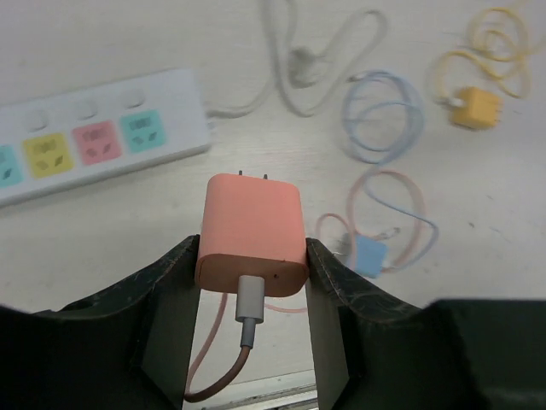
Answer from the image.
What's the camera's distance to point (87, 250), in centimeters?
The range from the camera to point (87, 250) is 33.1 cm.
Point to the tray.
I can't tell, because I don't see any tray.
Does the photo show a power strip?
Yep
